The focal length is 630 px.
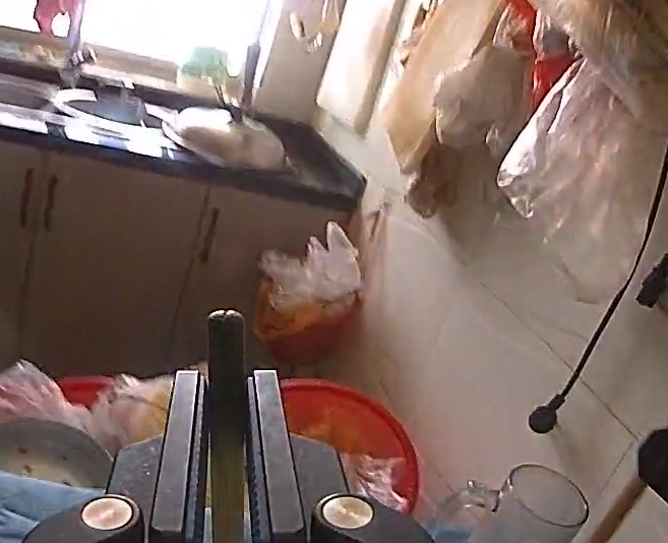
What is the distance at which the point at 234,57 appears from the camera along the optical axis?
184.0 centimetres

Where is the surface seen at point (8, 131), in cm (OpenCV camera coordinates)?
(-68.5, -29.5, 117.5)

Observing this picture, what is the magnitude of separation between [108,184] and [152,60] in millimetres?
683

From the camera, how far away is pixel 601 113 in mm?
644

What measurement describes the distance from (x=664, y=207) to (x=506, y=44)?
34.2 centimetres

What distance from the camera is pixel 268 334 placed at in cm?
129.1

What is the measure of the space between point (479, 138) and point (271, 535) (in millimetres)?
890

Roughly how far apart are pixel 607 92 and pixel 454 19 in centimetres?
46.5

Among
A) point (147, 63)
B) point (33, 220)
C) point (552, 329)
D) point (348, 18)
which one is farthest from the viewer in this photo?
point (147, 63)

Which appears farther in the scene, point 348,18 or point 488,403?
point 348,18

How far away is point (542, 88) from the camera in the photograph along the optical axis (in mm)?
750

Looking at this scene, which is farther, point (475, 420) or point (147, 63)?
point (147, 63)

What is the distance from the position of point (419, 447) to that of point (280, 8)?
128.5 centimetres

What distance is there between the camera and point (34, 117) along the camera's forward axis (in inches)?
49.63

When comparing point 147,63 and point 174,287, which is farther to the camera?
point 147,63

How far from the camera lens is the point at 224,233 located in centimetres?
141.0

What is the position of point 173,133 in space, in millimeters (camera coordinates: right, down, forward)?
(-378, -328, 1428)

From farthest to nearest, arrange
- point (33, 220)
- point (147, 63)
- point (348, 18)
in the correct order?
point (147, 63), point (348, 18), point (33, 220)

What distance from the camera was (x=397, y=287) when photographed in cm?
120.9

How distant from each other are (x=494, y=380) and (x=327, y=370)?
601 millimetres

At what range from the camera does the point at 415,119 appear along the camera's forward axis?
103.6cm

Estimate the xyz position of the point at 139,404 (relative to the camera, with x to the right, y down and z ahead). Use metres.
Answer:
(-0.268, 0.190, 0.837)

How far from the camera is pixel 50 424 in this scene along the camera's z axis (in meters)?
0.788
